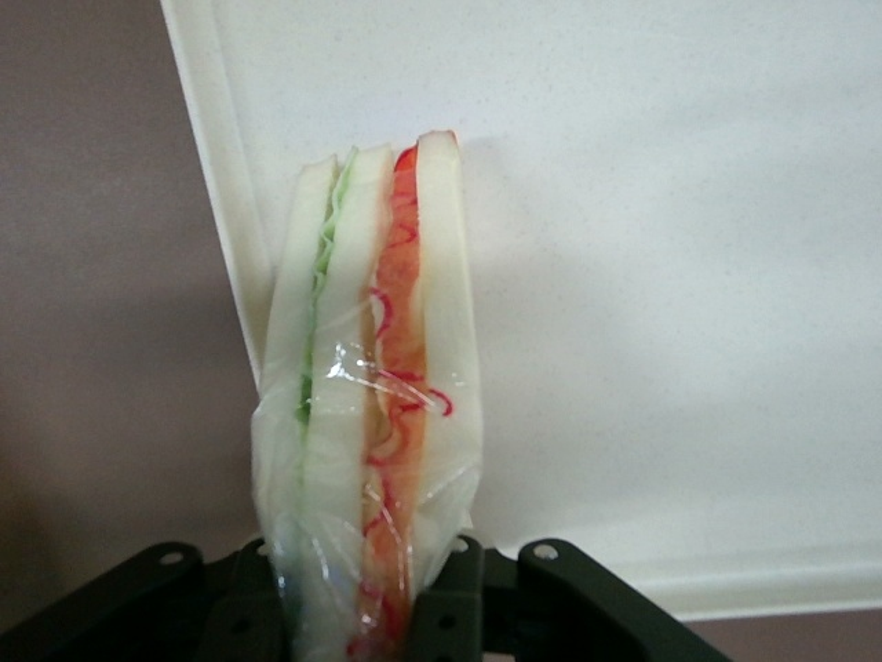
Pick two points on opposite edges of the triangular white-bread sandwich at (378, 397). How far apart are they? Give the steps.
Real size ≈ 5.3 cm
Edges: (261, 402), (478, 394)
Apparent size = sqrt((478 - 261)^2 + (402 - 394)^2) = 217 px
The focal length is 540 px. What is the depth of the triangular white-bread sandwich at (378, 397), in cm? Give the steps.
Depth = focal length * real size / apparent size = 540 * 5.3 / 217 = 13.2 cm
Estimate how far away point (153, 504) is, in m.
0.221
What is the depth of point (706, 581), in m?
0.209
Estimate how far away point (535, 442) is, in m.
0.200
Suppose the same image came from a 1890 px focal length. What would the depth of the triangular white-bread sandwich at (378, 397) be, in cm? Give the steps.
Depth = focal length * real size / apparent size = 1890 * 5.3 / 217 = 46.2 cm
